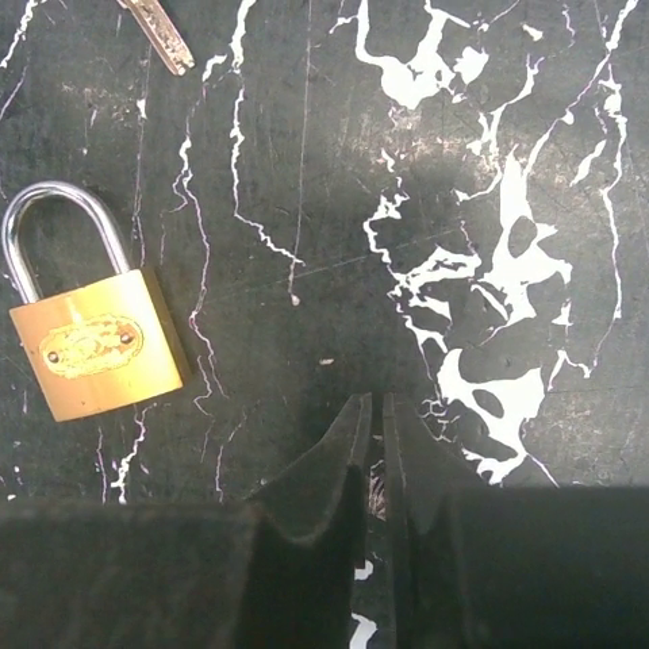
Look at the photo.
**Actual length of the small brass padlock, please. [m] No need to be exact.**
Looks like 0.06m.

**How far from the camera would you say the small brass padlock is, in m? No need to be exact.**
Approximately 0.14m.

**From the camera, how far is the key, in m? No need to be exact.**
It's 0.14m away.

